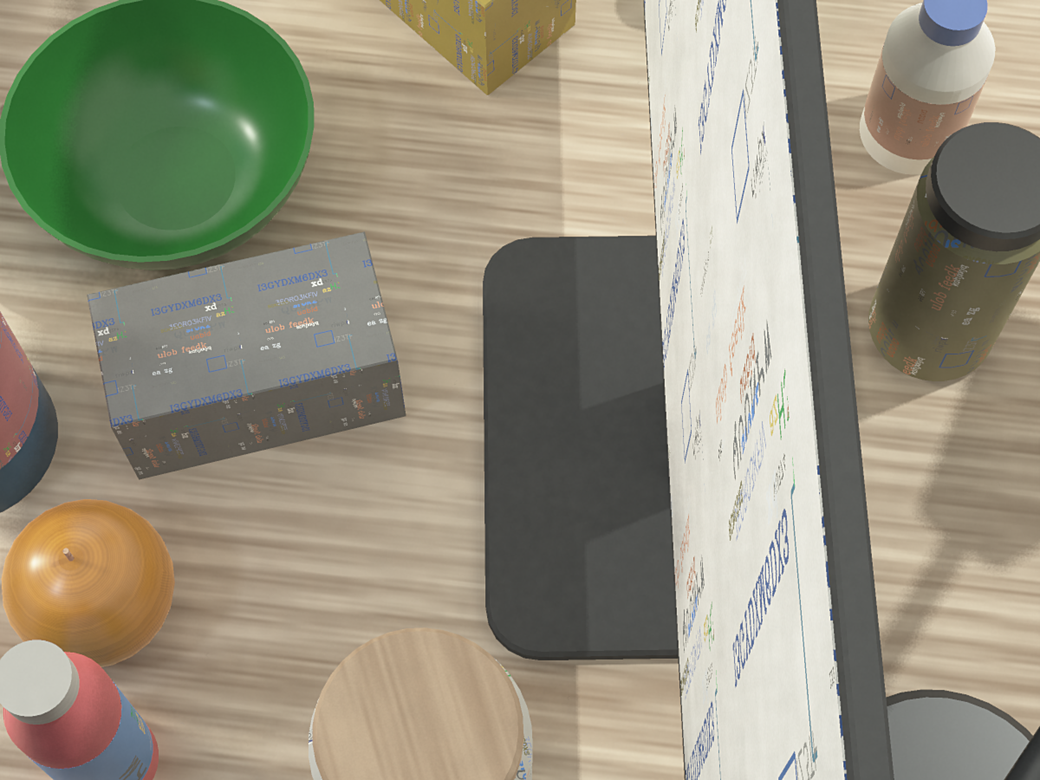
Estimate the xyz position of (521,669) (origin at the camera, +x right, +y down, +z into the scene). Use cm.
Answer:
(0.1, 13.0, 84.0)

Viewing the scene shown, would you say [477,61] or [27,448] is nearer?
[27,448]

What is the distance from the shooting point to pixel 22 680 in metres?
0.694

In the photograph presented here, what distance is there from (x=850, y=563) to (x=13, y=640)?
563 millimetres

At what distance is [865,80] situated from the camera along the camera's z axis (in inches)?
38.28

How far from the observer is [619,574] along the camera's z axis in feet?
2.784

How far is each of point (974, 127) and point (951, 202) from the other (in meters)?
0.040

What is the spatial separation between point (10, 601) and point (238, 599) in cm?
10.8

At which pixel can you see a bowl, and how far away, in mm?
(157, 132), 955 mm

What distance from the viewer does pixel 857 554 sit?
1.251ft

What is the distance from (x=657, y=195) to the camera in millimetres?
814

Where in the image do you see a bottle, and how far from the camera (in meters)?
(926, 81), 0.876 meters

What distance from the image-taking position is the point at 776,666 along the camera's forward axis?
46.6cm

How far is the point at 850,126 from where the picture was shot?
3.150 ft

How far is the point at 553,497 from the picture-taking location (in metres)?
0.864

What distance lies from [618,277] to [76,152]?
288 millimetres

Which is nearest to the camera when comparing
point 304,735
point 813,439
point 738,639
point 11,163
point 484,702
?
point 813,439

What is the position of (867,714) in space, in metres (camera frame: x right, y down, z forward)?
(0.070, 0.066, 0.367)

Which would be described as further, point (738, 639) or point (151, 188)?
point (151, 188)
